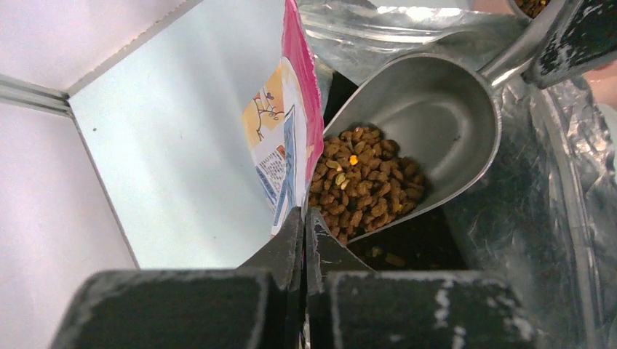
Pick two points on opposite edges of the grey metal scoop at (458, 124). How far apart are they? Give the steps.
Real size ≈ 6.7 cm
Opposite edges: (430, 54), (480, 177)
Apparent size = √((480 − 430)² + (177 − 54)²) = 133 px
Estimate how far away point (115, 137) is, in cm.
52.0
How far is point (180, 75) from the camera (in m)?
0.497
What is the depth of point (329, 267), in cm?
7.9
